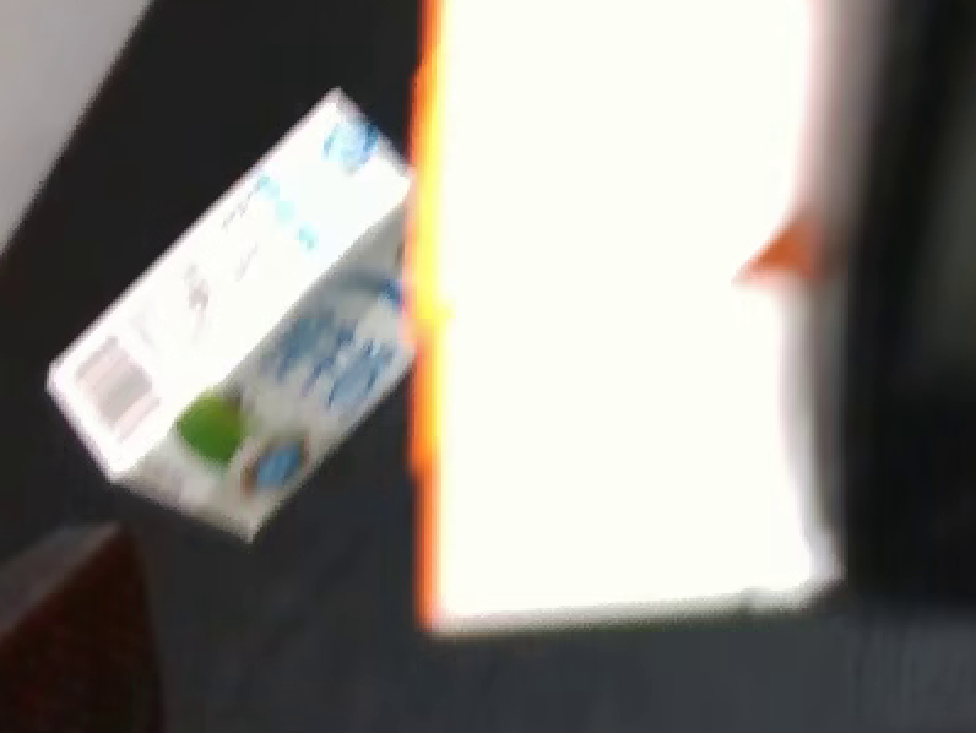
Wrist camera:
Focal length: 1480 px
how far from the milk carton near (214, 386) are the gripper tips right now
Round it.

Distance from the claw tips to the milk carton near (214, 386) is estimated at 0.29 m.

